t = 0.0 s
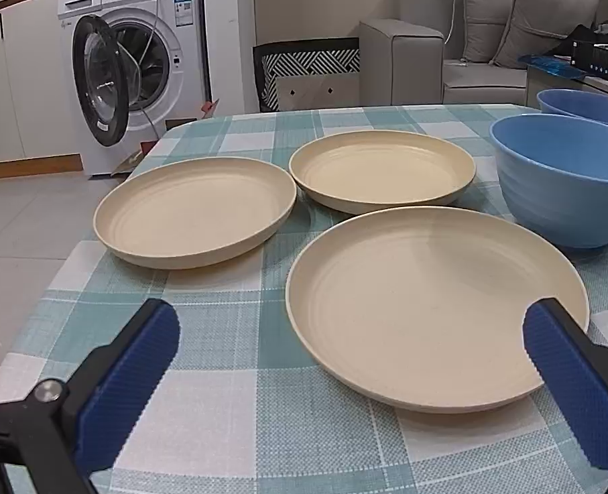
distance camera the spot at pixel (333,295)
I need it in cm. 27.9cm
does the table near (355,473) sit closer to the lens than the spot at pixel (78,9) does yes
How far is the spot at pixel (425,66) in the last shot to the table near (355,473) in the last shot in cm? 127.4cm
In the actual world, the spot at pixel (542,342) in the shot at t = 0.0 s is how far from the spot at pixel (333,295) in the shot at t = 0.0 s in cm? 18.9cm
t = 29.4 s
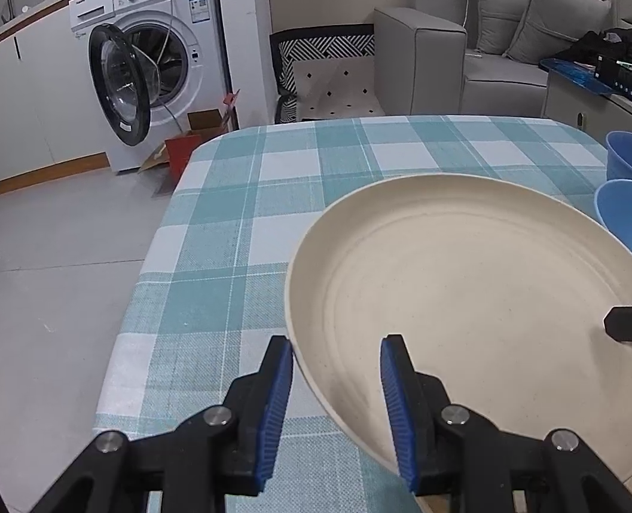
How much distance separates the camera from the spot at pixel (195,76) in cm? 122.7cm
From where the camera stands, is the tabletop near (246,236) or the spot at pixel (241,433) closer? the spot at pixel (241,433)
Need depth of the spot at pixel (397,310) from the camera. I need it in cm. 16.4cm
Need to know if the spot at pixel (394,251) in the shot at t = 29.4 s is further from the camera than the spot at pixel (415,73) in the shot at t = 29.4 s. no
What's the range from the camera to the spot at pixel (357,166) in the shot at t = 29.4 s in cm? 44.7cm
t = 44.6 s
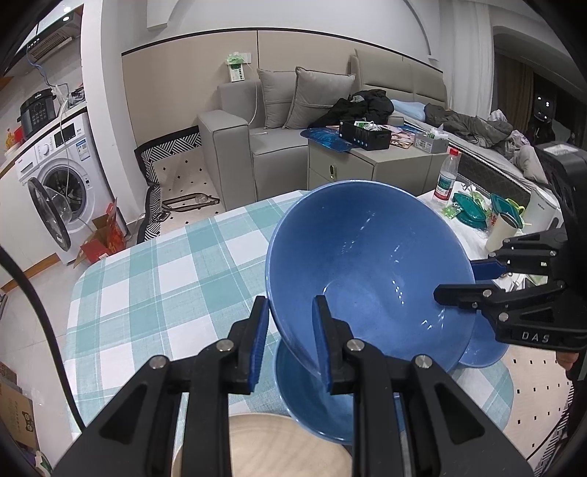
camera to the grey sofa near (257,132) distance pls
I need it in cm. 133.7cm
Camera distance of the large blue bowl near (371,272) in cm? 20.4cm
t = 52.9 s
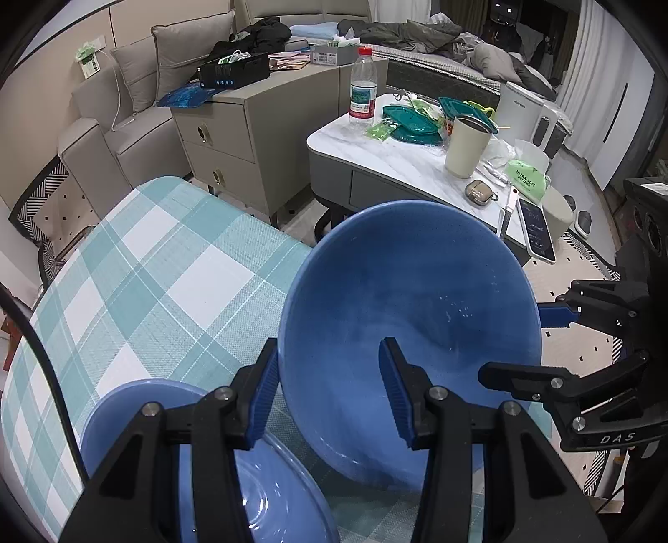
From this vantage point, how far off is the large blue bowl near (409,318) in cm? 18.3cm
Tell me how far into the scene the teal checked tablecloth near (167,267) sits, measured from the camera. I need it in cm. 25.0cm
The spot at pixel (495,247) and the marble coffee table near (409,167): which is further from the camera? the marble coffee table near (409,167)
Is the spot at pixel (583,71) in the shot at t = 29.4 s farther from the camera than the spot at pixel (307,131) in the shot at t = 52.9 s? yes
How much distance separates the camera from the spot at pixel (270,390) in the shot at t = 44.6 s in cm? 23.5cm
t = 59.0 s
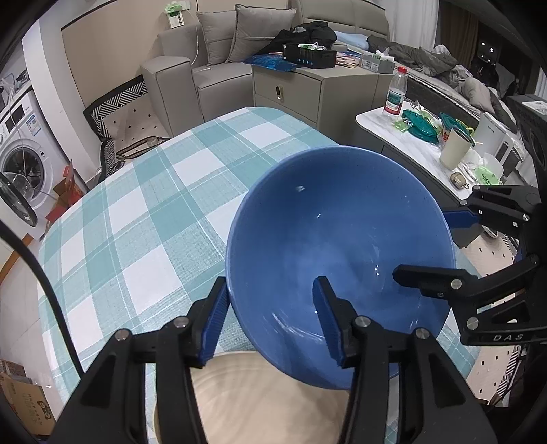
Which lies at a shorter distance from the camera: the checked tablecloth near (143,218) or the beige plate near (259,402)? the beige plate
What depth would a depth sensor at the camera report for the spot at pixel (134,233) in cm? 26.8cm
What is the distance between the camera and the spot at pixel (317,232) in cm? 17.6cm
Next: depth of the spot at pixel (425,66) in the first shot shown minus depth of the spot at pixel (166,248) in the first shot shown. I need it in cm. 83.8cm
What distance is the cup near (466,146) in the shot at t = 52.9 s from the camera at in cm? 40.7cm
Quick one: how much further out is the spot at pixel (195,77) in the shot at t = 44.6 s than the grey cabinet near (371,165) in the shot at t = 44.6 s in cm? 52.3cm
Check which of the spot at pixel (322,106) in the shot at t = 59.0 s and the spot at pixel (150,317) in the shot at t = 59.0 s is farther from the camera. the spot at pixel (322,106) in the shot at t = 59.0 s
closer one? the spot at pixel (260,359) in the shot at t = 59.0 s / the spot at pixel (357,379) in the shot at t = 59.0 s the spot at pixel (357,379) in the shot at t = 59.0 s
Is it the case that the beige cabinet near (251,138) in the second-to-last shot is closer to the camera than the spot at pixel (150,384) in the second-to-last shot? no
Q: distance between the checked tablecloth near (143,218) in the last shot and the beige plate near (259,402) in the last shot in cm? 29.5cm
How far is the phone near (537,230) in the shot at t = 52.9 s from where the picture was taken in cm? 39.5cm
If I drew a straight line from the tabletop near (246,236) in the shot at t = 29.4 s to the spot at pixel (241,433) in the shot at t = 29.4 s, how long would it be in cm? 29.9cm
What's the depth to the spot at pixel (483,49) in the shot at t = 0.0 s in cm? 153.6cm
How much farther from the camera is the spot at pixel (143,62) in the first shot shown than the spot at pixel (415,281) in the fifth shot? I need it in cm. 125.4cm
